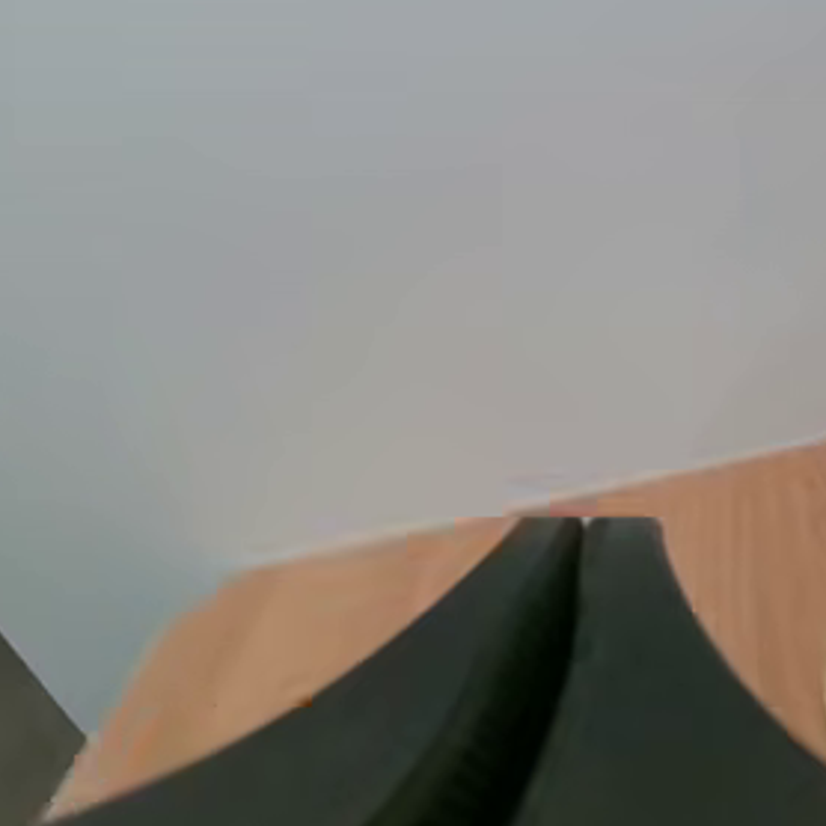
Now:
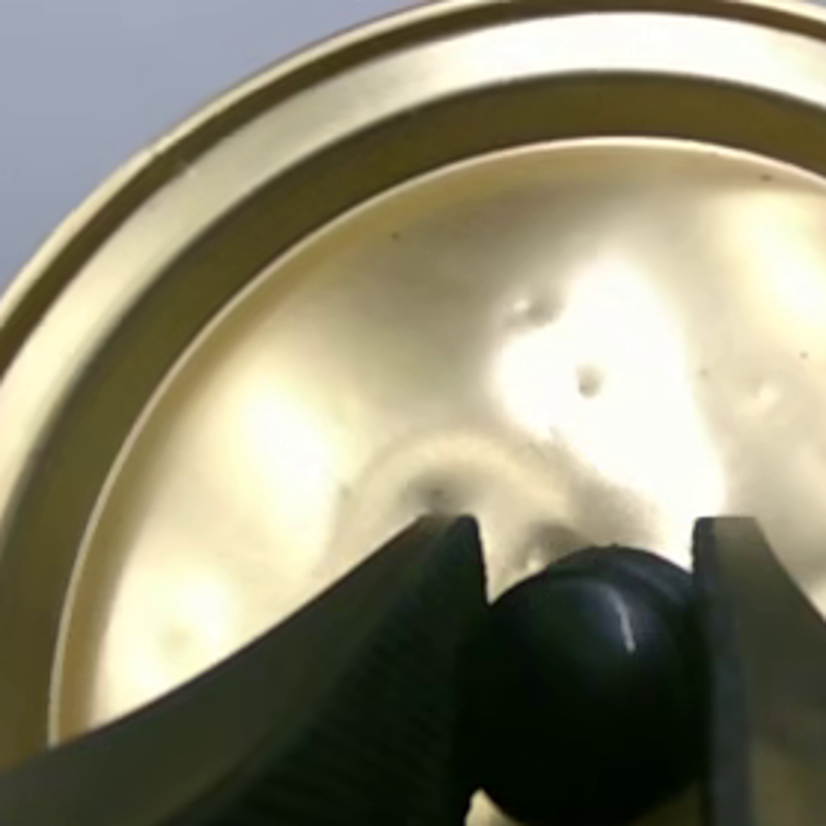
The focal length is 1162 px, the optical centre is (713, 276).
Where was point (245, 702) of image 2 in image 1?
on the gripper
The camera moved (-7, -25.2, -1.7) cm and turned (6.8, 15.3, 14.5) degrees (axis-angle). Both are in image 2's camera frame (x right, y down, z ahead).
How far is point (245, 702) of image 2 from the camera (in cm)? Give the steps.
In image 1: it moves with the camera, so can't triangulate
Depth ~ 8.1 cm
